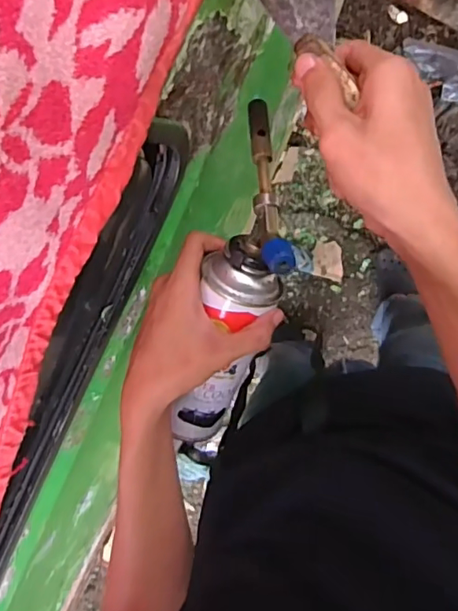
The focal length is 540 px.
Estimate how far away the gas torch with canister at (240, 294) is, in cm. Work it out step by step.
Edges: (268, 117), (175, 439)
Real size: about 26.2 cm
Size in pixels = sqrt((268 - 175)^2 + (439 - 117)^2) = 335 px
Distance from the camera = focal length * real size / size in pixels = 540 * 26.2 / 335 = 42.2 cm
